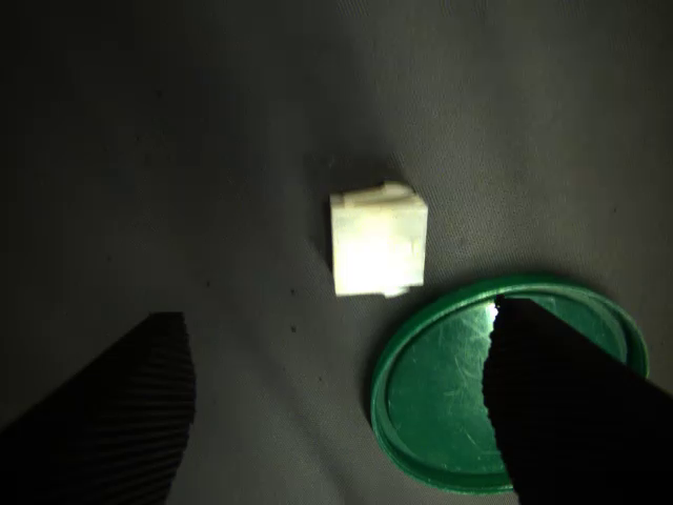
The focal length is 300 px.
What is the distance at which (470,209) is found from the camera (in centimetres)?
13.4

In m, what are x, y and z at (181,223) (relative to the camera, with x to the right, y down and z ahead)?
(-0.081, -0.019, 0.131)

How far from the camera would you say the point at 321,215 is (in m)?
0.133

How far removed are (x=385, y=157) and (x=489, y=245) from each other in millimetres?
69

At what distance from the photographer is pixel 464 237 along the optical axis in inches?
5.28

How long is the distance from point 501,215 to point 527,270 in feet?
0.122

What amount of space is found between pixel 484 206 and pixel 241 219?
12.0 centimetres

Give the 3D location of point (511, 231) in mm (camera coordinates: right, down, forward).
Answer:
(94, -16, 135)

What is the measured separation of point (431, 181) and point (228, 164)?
9.9 centimetres

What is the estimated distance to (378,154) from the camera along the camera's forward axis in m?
0.132

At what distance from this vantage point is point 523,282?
0.426ft

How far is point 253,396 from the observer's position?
0.148 metres

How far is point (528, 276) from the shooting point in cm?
13.3

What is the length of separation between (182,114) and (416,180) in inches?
5.52

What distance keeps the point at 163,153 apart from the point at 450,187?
158 mm

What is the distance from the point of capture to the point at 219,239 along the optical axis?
13.2cm

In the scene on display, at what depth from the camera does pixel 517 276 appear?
0.440 ft

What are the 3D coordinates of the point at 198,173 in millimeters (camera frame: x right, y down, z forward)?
(-72, -45, 129)
